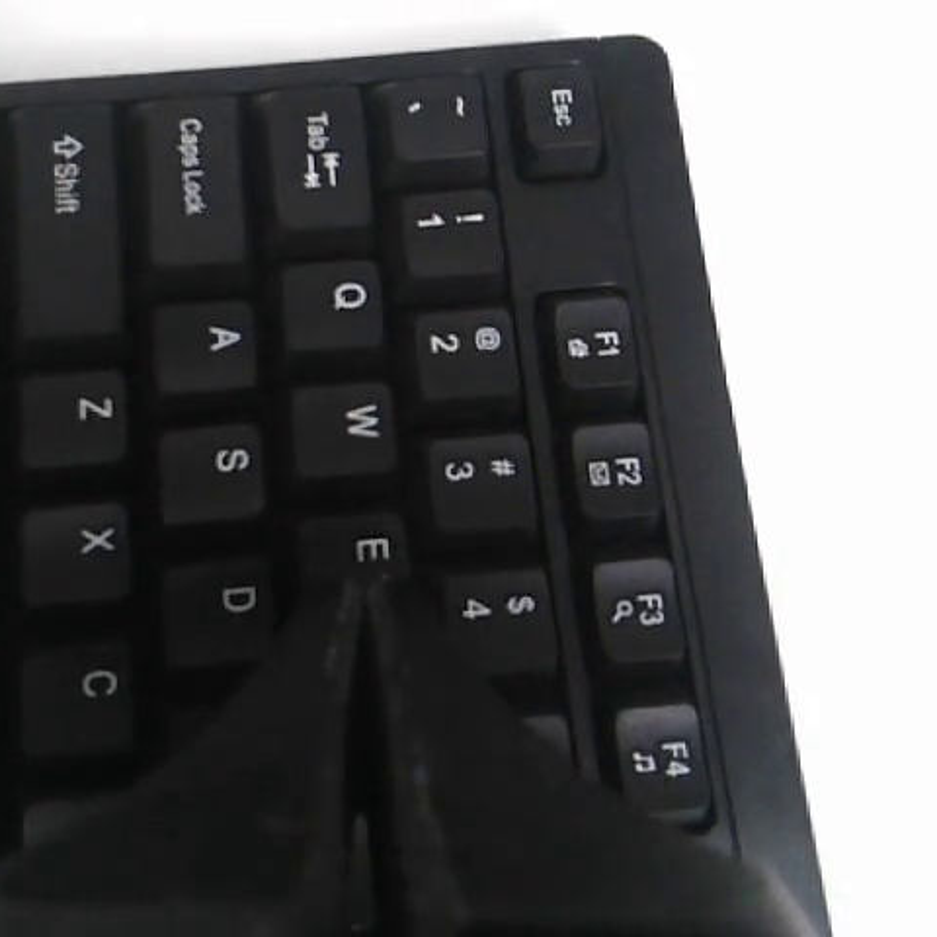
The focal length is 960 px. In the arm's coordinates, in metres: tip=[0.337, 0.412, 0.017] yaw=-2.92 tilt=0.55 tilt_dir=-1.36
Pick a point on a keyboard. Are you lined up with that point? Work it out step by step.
Keyboard: at (153, 352)
Where the gripper would land: (360, 696)
Offset right in the image ≈ -0.030 m
Offset up in the image ≈ 0.047 m
Image right, in the arm's axes = (cos(yaw), sin(yaw)) = (cos(-2.92), sin(-2.92)) = (-0.976, -0.220)
Image up, in the arm's axes = (-sin(yaw), cos(yaw)) = (0.220, -0.976)
Move = offset right × image right + offset up × image up = -0.030 × (-0.976, -0.220) + 0.047 × (0.220, -0.976) = (0.040, -0.039) m
Target = tip + move = (0.337, 0.412) + (0.040, -0.039) = (0.377, 0.373) m
Length of the move = √(0.040² + (-0.039)²) = 0.056 m
Lined up (within 0.02 m)? 0.056 ≥ 0.02, so no
